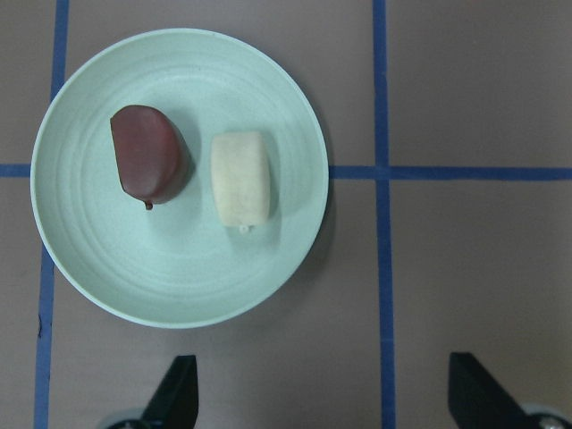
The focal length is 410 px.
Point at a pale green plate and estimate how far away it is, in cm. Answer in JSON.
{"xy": [165, 267], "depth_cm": 29.1}
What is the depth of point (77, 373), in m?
0.289
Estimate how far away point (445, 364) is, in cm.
28.8
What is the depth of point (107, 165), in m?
0.298
